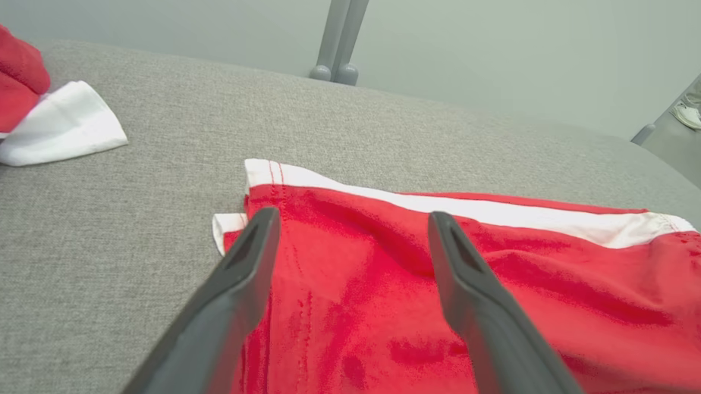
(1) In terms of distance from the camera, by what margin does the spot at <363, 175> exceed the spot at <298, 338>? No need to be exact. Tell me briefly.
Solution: Looks like 5 inches.
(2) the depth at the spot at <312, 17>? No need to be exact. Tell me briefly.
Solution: Estimated at 23 inches.
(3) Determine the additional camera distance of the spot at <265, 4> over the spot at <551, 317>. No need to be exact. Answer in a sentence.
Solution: It's 15 inches deeper.
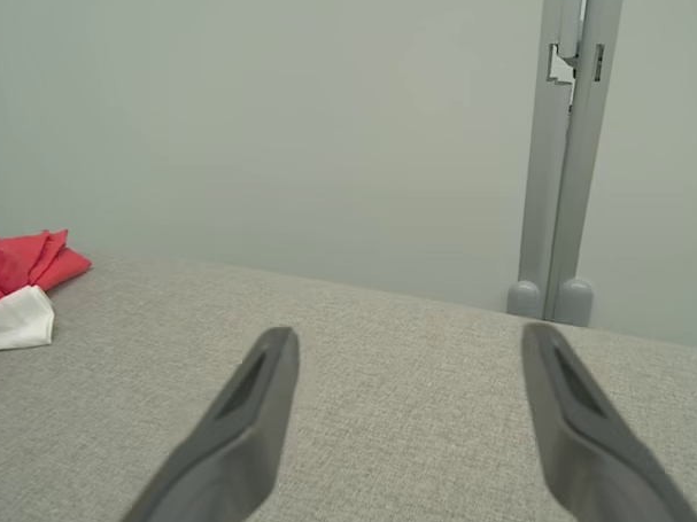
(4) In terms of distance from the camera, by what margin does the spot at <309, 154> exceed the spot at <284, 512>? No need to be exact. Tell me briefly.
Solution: Looks like 19 inches.
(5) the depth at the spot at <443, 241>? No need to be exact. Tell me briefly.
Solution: Estimated at 26 inches.
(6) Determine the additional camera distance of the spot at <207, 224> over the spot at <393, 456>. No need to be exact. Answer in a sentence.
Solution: It's 22 inches deeper.
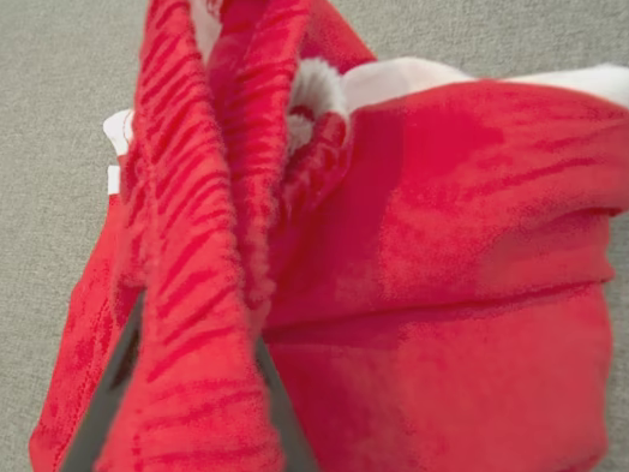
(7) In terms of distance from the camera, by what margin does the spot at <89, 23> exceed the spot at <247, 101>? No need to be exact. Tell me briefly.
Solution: Looks like 9 inches.
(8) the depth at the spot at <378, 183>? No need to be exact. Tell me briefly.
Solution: Estimated at 5 inches.
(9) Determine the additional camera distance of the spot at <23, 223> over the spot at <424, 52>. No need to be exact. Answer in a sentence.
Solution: It's 2 inches deeper.
